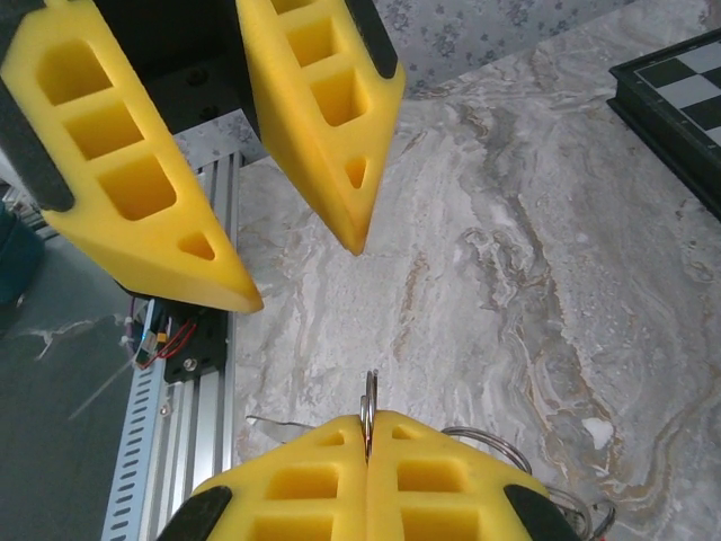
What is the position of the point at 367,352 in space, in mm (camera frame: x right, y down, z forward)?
(5, 76, 410)

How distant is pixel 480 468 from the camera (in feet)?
0.22

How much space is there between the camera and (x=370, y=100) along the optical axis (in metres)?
0.09

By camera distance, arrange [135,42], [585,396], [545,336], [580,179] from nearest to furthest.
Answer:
[135,42]
[585,396]
[545,336]
[580,179]

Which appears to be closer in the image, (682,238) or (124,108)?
(124,108)

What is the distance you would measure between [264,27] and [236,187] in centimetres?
60.7

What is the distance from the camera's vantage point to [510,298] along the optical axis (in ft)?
1.30

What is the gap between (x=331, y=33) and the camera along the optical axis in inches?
3.68

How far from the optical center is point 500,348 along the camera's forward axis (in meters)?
0.37

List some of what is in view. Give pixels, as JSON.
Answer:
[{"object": "keyring", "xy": [366, 409]}]

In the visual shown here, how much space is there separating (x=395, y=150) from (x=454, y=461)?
552 mm

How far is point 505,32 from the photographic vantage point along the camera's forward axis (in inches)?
26.42

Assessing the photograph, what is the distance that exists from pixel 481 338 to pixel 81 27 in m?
0.35

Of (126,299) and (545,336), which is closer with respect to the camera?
(545,336)

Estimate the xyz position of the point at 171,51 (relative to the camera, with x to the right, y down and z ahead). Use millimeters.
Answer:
(-52, -60, 119)

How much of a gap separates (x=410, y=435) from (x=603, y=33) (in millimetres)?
703

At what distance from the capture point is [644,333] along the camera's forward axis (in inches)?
13.28

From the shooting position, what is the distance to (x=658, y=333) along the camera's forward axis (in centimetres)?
33.3
